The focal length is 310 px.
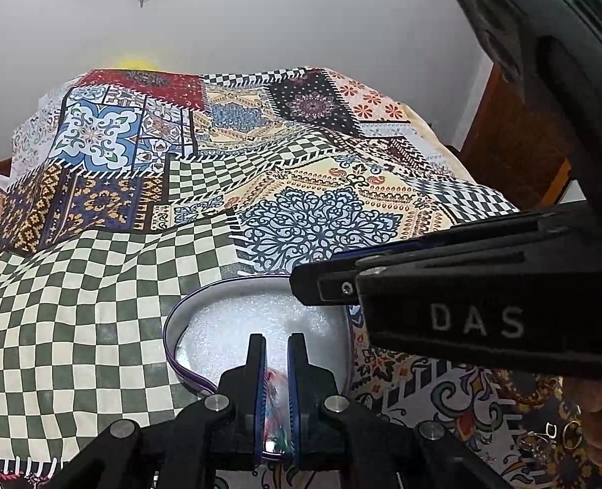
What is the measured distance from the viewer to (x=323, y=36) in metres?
1.183

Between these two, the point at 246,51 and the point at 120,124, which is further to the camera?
the point at 246,51

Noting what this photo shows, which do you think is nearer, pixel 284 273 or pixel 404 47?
pixel 284 273

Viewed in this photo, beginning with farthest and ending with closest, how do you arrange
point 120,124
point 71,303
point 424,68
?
point 424,68, point 120,124, point 71,303

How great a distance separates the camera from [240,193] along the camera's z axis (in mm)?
284

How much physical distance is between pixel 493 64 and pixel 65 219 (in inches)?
90.69

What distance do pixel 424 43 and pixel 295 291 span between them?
71.78 inches

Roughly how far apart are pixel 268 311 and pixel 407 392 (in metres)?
0.089

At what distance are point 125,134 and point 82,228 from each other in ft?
0.592

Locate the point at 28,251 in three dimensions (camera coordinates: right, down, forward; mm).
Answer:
(-252, 1, 203)

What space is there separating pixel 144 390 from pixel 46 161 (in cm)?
30.6

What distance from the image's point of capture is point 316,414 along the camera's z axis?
0.077 m

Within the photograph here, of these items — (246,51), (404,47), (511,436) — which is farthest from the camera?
(404,47)

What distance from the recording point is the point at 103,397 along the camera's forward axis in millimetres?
127

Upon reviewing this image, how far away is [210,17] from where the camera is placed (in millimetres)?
941

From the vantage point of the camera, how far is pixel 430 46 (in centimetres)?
138.3

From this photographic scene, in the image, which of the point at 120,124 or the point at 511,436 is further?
the point at 120,124

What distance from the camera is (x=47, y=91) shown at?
80.1 cm

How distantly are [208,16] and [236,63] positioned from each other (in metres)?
0.257

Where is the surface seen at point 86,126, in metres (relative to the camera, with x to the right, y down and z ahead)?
(-0.280, -0.164, 0.314)

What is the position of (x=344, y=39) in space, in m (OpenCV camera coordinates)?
(0.221, -0.981, 1.223)

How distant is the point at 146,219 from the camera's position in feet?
0.863

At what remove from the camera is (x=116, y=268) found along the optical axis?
0.197m
